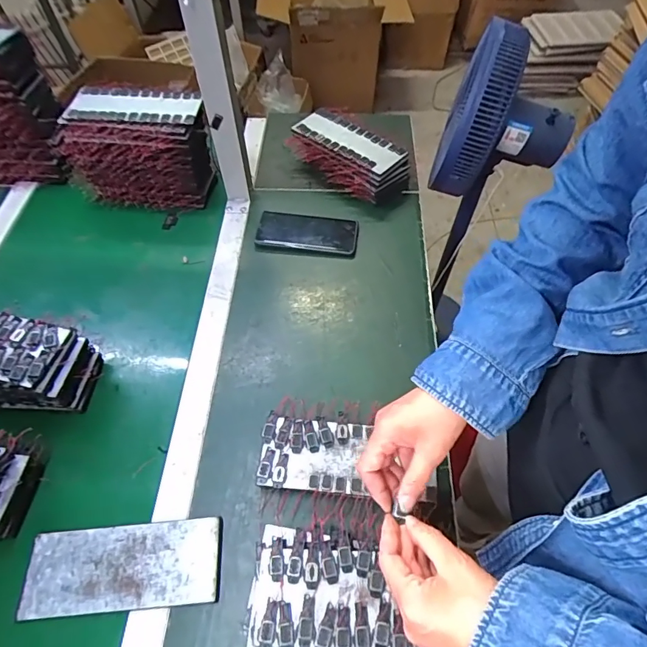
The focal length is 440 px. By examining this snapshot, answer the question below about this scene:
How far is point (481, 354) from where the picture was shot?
1.247ft

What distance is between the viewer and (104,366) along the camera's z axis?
59.5 centimetres

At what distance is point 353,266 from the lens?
0.70 metres

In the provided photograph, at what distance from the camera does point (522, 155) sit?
84.6 centimetres

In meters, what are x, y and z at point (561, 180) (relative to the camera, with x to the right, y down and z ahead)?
(0.209, -0.125, 0.389)

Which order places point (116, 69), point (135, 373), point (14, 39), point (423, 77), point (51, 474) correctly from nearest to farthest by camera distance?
point (51, 474) → point (135, 373) → point (14, 39) → point (116, 69) → point (423, 77)

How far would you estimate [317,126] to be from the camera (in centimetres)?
78.3

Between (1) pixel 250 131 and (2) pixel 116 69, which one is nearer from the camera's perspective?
(1) pixel 250 131

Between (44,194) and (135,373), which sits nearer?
(135,373)

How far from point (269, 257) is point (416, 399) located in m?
0.39

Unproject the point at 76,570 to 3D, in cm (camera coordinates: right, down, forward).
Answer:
(-26.0, 26.1, 46.7)

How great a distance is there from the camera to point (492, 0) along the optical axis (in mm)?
2134

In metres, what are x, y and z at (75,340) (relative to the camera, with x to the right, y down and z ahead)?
(-0.302, 0.020, 0.540)

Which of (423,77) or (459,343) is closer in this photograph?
(459,343)

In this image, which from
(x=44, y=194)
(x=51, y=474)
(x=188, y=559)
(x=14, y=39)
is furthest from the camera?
(x=44, y=194)

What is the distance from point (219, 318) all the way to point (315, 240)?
7.80 inches

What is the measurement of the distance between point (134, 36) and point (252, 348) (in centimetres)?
229.6

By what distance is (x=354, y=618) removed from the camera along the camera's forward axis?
0.41m

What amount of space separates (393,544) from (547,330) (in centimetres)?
22.1

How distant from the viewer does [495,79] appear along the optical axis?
72.1cm

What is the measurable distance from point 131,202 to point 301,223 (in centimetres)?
30.5

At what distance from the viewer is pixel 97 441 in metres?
0.56

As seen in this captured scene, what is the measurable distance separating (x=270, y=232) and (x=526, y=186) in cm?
161.9
